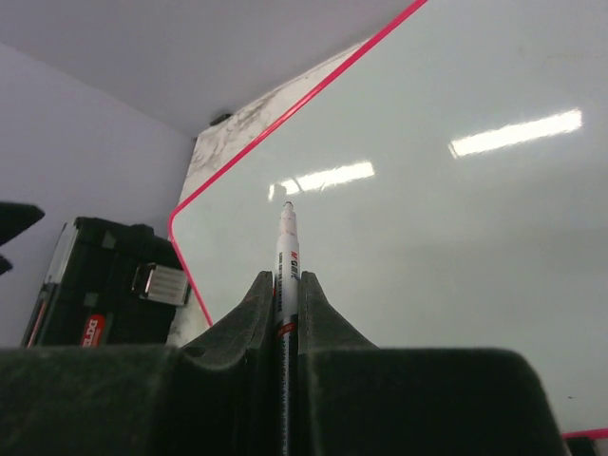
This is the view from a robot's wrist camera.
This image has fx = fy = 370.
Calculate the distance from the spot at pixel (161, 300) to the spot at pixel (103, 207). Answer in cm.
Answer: It's about 30.8 centimeters.
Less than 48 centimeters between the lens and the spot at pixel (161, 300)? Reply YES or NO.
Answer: NO
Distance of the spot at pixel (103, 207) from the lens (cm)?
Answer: It's roughly 83.8 centimeters from the lens.
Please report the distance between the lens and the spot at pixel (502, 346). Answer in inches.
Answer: It's about 9.8 inches away.
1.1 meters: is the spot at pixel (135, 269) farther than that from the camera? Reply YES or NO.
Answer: NO
